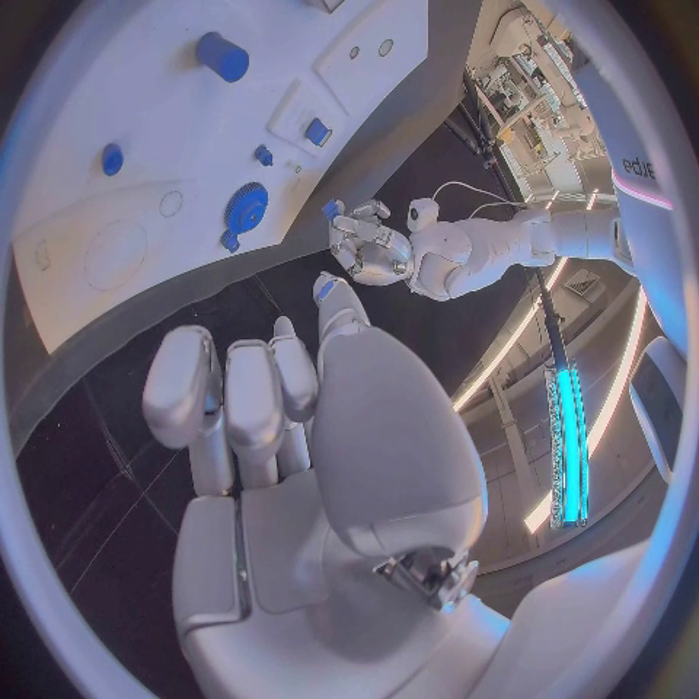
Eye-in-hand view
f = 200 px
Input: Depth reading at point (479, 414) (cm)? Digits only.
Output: 250.9
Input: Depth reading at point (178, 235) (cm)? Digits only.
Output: 14.9
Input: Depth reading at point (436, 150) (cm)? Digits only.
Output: 51.3
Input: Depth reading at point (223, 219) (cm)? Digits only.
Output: 19.5
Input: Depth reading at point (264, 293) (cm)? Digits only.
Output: 94.4
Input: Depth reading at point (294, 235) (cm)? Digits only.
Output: 41.4
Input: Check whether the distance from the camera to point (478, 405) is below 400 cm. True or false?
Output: True.
